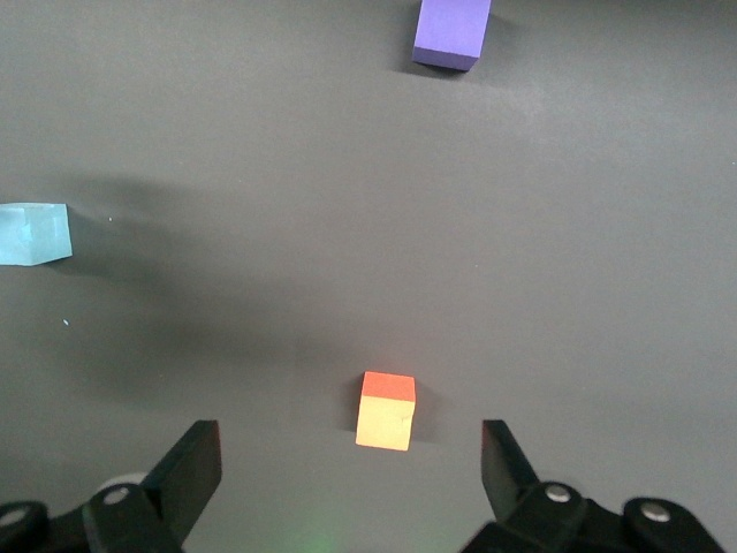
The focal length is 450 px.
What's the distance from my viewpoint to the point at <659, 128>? 461 mm.
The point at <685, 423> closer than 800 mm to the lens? Yes.
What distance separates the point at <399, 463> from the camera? 571 mm.
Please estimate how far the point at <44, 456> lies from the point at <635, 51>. 865 mm.
